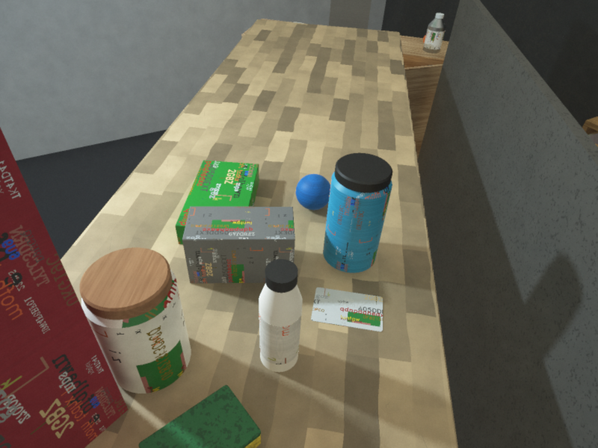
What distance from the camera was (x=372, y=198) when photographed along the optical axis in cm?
48.3

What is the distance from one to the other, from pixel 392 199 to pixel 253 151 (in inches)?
11.00

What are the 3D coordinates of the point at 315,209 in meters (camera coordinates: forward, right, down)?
(0.653, 0.025, -0.023)

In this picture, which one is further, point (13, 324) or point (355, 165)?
point (355, 165)

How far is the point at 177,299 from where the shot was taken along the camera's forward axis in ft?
1.282

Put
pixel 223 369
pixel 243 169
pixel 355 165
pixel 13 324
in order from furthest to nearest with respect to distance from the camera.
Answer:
pixel 243 169
pixel 355 165
pixel 223 369
pixel 13 324

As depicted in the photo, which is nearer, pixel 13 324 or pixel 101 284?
pixel 13 324

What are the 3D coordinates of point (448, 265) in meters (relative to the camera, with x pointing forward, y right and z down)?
(1.122, 0.398, 0.111)

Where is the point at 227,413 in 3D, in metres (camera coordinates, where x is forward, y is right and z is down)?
(0.391, -0.066, 0.176)

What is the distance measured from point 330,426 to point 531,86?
0.676 meters

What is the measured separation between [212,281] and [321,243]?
0.167 meters

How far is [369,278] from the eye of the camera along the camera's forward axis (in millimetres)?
563

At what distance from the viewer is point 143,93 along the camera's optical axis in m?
2.571

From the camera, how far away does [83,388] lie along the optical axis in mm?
350

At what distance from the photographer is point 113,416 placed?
1.308 feet

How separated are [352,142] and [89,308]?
2.009ft

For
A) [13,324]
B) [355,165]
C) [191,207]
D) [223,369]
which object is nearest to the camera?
[13,324]

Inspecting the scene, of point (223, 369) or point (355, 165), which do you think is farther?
point (355, 165)

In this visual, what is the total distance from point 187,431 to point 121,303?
0.132 m

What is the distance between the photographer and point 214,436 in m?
0.374

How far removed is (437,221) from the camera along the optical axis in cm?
129.4

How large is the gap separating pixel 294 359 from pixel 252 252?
0.137 meters

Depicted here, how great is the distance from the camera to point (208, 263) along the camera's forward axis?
0.520 metres
